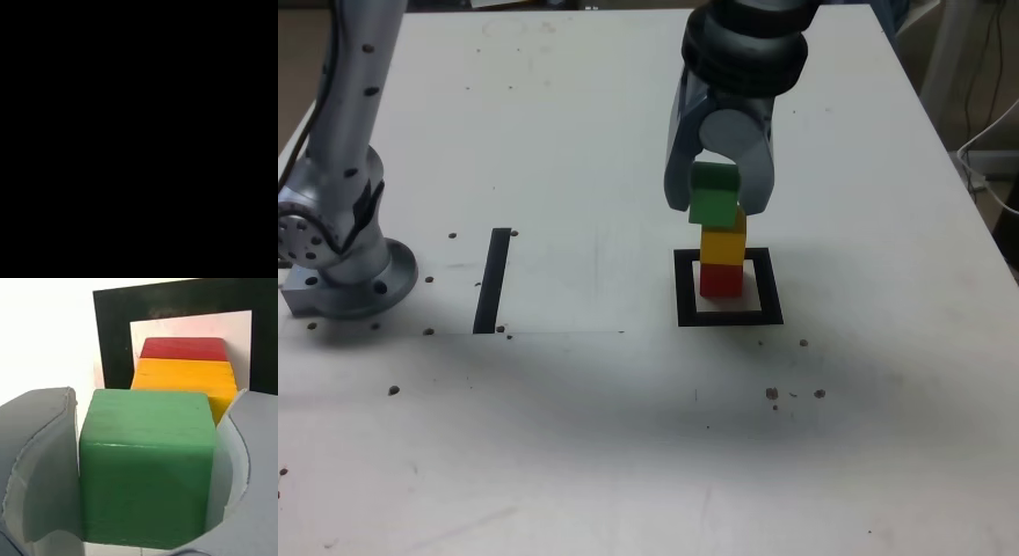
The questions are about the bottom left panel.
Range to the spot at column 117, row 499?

roughly 11.8 centimetres

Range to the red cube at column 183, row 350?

roughly 21.5 centimetres

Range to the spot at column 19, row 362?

roughly 24.8 centimetres

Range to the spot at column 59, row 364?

roughly 24.7 centimetres

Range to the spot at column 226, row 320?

roughly 23.0 centimetres

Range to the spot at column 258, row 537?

roughly 6.7 centimetres

